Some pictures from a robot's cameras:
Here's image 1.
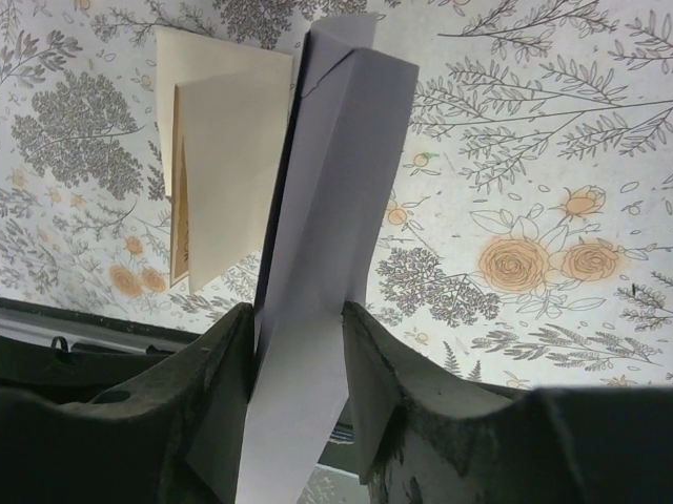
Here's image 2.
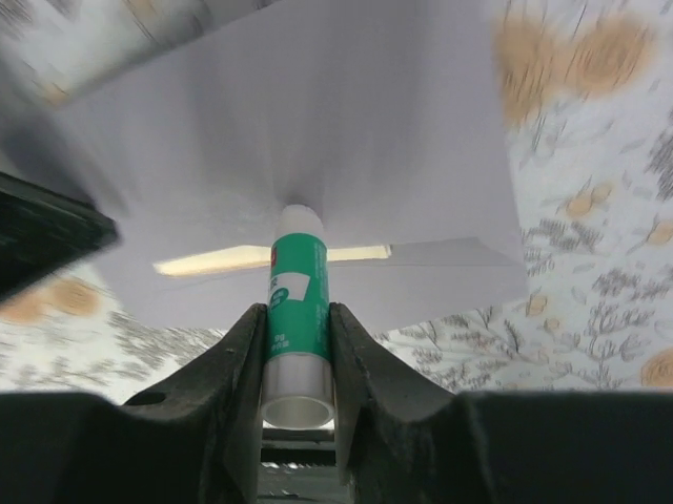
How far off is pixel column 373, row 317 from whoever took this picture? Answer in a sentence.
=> The depth is 267 mm.
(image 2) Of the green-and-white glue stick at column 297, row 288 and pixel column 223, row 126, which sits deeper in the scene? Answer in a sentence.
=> I'd go with pixel column 223, row 126.
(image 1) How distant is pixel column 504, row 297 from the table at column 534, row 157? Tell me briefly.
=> About 97 mm apart.
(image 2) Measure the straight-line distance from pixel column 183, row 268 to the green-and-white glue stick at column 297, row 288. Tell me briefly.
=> Approximately 133 mm.
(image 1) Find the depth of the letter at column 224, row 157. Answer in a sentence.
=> It's 240 mm away.
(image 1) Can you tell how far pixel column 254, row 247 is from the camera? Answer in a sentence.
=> The camera is 318 mm from pixel column 254, row 247.
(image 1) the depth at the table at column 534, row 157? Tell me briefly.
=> Depth: 256 mm.
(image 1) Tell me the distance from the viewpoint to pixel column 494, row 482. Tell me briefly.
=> Roughly 43 mm from the viewpoint.
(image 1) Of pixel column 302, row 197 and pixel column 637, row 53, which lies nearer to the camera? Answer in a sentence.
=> The closer one is pixel column 302, row 197.
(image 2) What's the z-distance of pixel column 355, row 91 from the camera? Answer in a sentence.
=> Its depth is about 200 mm.
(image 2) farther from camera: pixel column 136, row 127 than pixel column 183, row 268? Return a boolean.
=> False
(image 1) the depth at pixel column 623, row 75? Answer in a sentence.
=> The depth is 223 mm.
